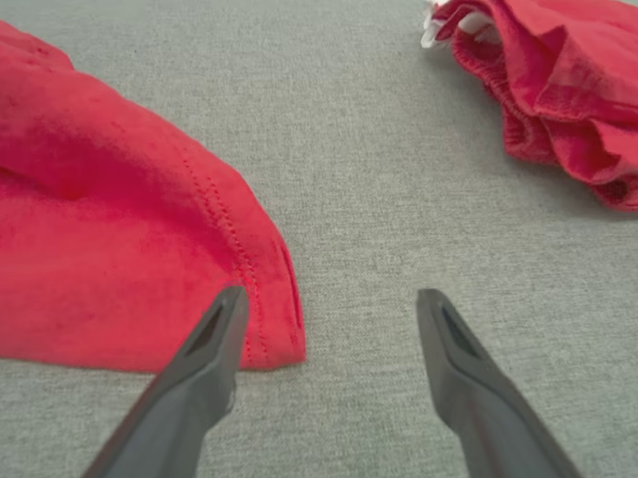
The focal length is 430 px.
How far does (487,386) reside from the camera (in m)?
0.076

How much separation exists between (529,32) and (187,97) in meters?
0.154

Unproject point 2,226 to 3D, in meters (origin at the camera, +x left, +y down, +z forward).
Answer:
(0.116, -0.004, 0.153)

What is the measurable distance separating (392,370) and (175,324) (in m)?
0.071

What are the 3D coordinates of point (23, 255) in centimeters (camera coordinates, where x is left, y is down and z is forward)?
(10.2, 0.6, 14.4)

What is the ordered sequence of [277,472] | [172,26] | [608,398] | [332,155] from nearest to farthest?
1. [277,472]
2. [608,398]
3. [332,155]
4. [172,26]

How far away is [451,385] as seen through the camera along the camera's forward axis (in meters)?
0.081

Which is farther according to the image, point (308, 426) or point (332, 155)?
point (332, 155)

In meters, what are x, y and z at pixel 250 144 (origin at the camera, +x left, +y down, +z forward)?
(0.031, -0.042, 0.196)

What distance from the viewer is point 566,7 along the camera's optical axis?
24.0 cm

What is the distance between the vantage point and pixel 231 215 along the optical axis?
0.466 ft

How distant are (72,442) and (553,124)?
7.96 inches

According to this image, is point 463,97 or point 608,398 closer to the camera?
point 608,398

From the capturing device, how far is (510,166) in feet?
0.658

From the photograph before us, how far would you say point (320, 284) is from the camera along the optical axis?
154 mm

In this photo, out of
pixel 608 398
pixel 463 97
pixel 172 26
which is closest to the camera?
pixel 608 398

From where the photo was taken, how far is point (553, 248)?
0.173 m

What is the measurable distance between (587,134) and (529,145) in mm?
22

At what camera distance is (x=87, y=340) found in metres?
0.129

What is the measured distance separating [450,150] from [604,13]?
13.1cm

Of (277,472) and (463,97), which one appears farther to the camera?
(463,97)

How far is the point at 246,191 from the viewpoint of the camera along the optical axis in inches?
5.76

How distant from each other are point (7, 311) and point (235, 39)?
0.196m
